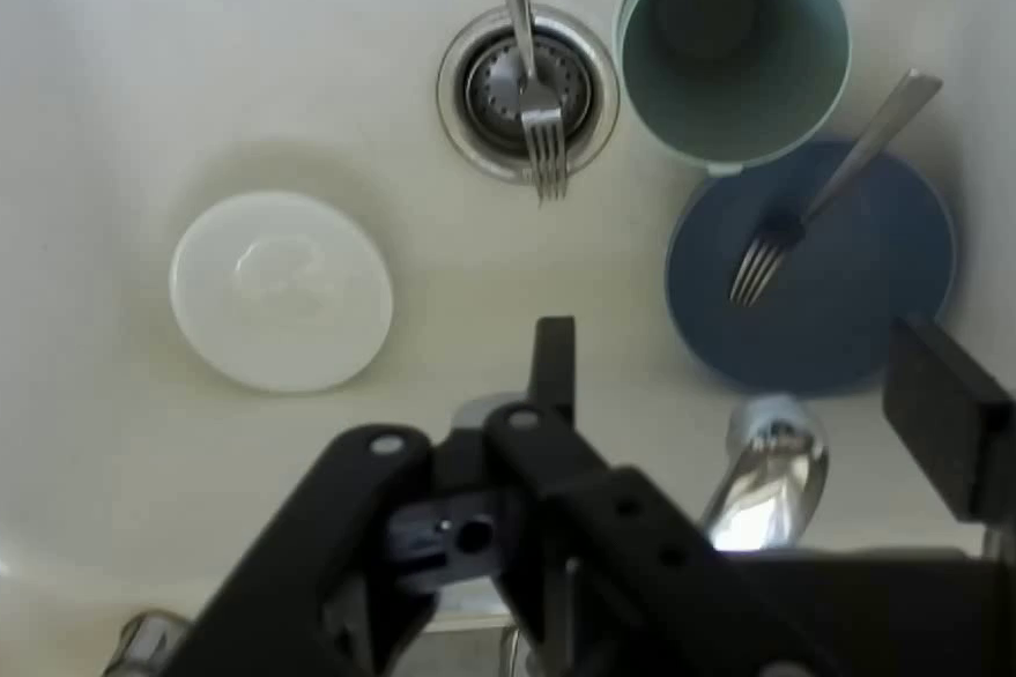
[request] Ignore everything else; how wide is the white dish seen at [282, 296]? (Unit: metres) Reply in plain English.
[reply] The physical width of the white dish seen at [282, 296] comes out to 0.137 m.
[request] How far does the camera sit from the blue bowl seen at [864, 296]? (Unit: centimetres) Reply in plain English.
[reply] The range from the camera to the blue bowl seen at [864, 296] is 51.8 cm.
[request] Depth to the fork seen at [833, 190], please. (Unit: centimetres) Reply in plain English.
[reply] From where the picture was taken, the fork seen at [833, 190] is about 47.5 cm away.
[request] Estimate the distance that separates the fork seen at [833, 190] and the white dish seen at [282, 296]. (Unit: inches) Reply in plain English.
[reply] The distance of the fork seen at [833, 190] from the white dish seen at [282, 296] is about 13.5 in.
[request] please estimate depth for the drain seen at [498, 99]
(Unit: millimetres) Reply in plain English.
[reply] The z-distance from the camera to the drain seen at [498, 99] is 528 mm.
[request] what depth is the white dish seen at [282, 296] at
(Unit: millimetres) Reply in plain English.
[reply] In camera coordinates, the white dish seen at [282, 296] has a depth of 538 mm.
